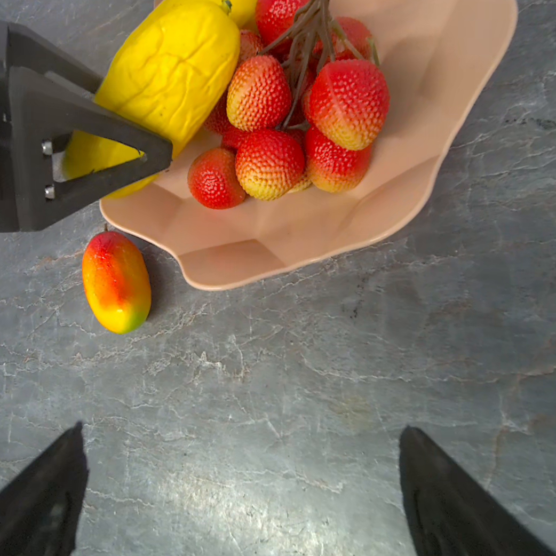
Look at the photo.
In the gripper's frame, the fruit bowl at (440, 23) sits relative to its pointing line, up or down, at 10.0 cm up.
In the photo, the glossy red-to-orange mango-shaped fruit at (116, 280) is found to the left of the gripper.
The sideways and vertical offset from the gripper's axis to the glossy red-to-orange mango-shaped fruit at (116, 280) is 8.5 cm left and 4.9 cm down.
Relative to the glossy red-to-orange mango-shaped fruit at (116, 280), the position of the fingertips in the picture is lower.
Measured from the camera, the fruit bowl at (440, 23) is 19.5 cm away.
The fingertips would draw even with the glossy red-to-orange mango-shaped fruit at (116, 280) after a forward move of 15.6 cm.
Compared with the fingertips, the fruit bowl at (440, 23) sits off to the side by 11.1 cm right.
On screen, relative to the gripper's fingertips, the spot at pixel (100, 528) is lower.
